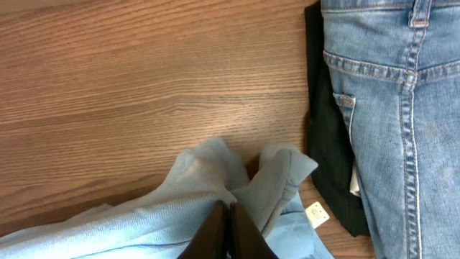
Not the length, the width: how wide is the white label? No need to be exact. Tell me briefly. The estimated width of the white label is 2 centimetres.
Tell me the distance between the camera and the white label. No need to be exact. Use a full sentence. The distance between the lens and the white label is 29 centimetres.
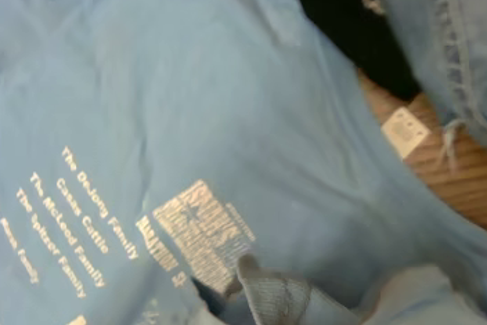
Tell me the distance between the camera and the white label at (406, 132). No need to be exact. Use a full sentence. The distance between the lens and the white label at (406, 132) is 30 centimetres.
